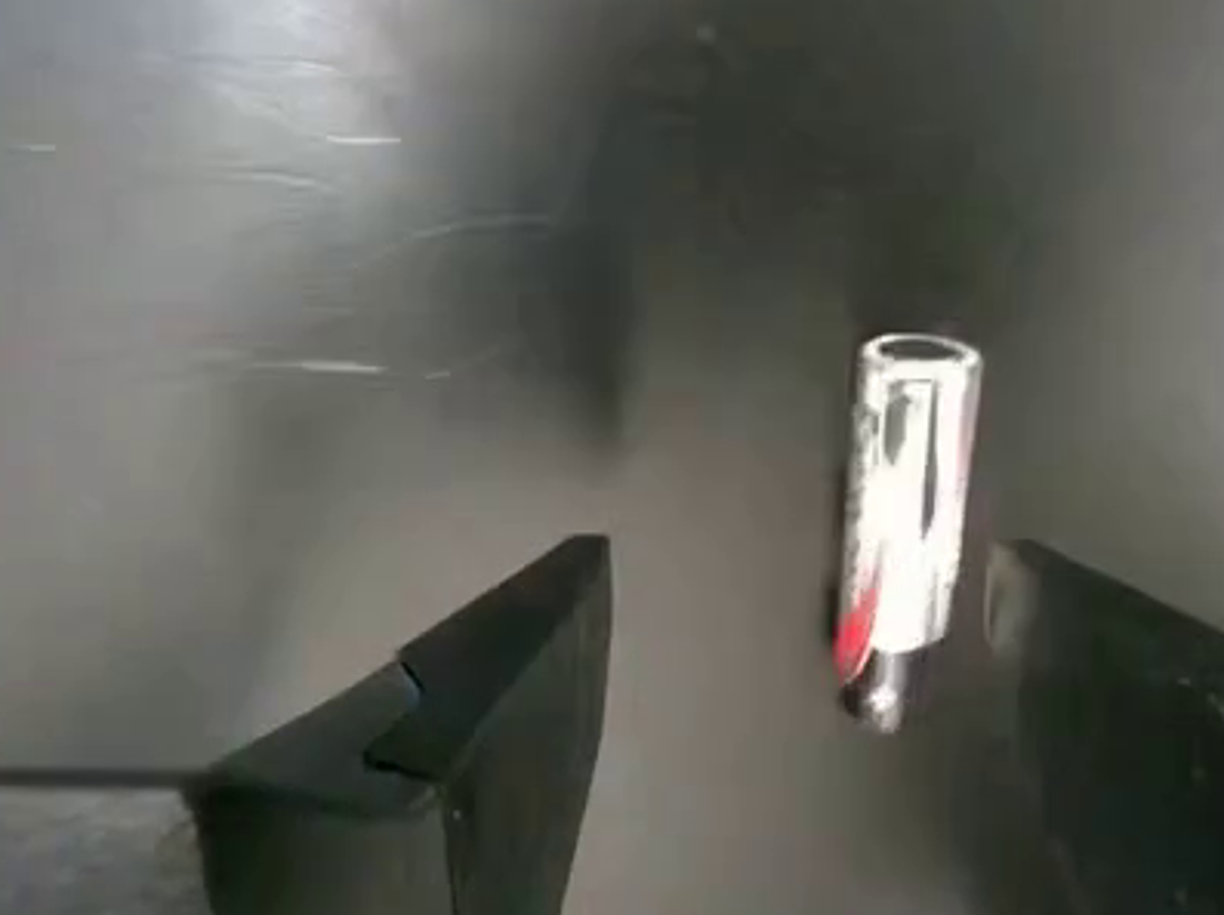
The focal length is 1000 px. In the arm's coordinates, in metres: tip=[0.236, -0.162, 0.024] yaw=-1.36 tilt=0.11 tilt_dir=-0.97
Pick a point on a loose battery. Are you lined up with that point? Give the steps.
Loose battery: at (901, 519)
Spot straight below the gripper: (754, 476)
Error right in the picture ≈ 0.017 m
Error up in the picture ≈ -0.002 m
Picture right, in the arm's axes = (cos(yaw), sin(yaw)) = (cos(-1.36), sin(-1.36)) = (0.209, -0.978)
Picture up, in the arm's axes = (-sin(yaw), cos(yaw)) = (0.978, 0.209)
Move = error right × picture right + error up × picture up = 0.017 × (0.209, -0.978) + (-0.002) × (0.978, 0.209) = (0.002, -0.017) m
New position = tip + move = (0.236, -0.162) + (0.002, -0.017) = (0.238, -0.179) m
Length of the move = √(0.002² + (-0.017)²) = 0.017 m
Lined up (within 0.02 m)? 0.017 < 0.02, so yes
